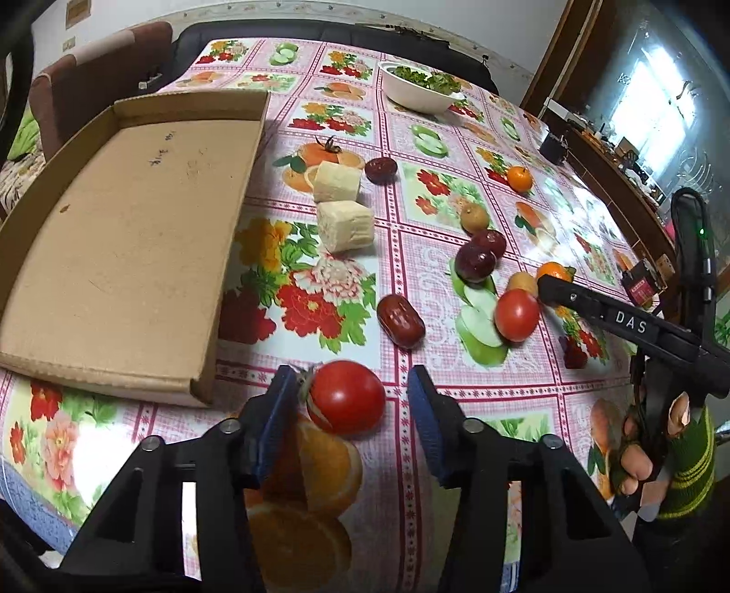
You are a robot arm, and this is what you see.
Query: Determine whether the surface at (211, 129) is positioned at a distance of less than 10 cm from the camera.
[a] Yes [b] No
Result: b
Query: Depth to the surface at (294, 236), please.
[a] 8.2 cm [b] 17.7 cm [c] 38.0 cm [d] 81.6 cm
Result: b
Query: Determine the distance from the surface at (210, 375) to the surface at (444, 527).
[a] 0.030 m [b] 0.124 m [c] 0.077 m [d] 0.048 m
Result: b
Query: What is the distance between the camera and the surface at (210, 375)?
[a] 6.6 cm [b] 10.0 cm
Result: b
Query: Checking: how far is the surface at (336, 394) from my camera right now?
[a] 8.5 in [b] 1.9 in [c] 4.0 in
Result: c
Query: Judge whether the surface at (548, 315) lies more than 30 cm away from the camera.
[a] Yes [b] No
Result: b
